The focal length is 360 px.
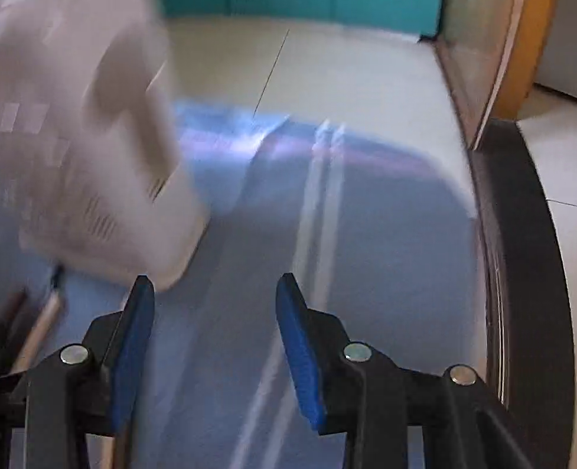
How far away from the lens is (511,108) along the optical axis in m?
0.900

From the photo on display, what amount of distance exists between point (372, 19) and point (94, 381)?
4.698ft

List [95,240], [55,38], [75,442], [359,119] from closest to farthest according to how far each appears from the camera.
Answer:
[75,442] → [55,38] → [95,240] → [359,119]

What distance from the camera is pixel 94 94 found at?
3.78 inches

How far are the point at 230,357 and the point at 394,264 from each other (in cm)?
10.0

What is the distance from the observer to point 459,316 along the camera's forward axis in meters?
0.178

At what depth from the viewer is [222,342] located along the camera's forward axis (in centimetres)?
17.1

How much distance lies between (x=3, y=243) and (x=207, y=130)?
17.6cm

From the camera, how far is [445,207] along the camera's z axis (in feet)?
0.726

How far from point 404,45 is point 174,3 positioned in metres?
0.933

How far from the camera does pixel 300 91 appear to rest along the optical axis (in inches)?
39.53

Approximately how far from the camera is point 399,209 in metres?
0.220

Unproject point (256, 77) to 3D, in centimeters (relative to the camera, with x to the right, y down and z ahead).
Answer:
(-8.7, -48.1, 104.2)

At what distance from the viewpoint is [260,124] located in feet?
0.887

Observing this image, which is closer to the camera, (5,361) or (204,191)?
(5,361)

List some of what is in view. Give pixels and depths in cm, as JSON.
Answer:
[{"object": "blurred holder", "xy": [82, 141], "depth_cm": 10.2}]

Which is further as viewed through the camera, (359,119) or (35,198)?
(359,119)

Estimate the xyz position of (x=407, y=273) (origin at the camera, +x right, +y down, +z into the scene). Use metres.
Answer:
(0.067, 0.022, 0.194)
